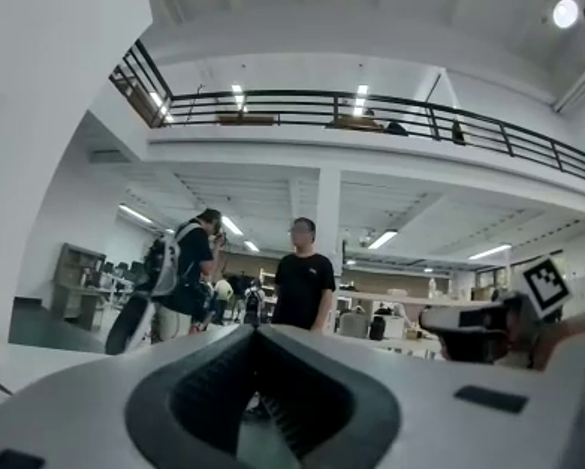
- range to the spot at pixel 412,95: 5.07m
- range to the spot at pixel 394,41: 3.11m
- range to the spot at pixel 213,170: 2.75m
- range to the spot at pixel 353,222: 4.58m
